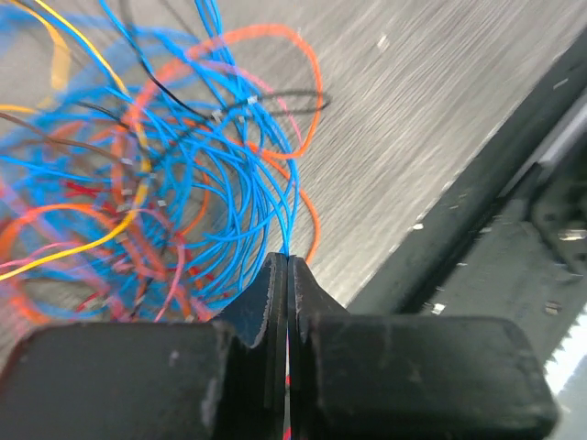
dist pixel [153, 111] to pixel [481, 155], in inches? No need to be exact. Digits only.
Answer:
9
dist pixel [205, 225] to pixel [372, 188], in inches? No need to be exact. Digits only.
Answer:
4
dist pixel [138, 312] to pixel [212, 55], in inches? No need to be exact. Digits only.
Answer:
6
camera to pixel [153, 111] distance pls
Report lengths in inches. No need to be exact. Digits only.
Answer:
7
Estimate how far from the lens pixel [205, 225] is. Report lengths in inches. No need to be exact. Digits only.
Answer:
8
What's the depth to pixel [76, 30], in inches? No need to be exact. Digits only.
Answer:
7
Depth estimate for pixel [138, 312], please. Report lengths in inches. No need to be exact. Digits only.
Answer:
7
